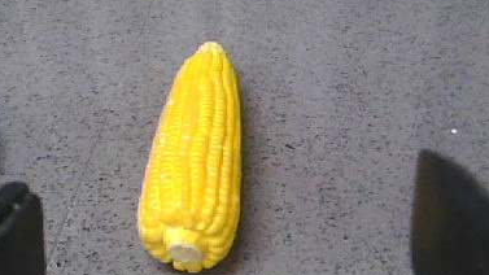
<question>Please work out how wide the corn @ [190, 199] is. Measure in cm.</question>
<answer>roughly 4.8cm</answer>
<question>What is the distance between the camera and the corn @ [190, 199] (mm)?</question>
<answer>roughly 308mm</answer>
